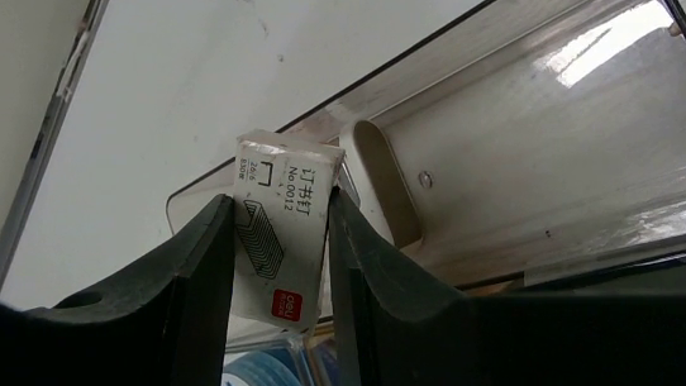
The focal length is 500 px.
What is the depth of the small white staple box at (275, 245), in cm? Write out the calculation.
True size ≈ 5.3 cm
Edge pixels: (263, 322), (293, 137)
Size in the image = √((293 - 263)² + (322 - 137)²) = 187 px
Depth = focal length × true size / size in the image = 500 × 5.3 / 187 = 14.2 cm
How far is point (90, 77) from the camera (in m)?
0.429
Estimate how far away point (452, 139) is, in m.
0.216
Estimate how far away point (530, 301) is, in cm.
3.3
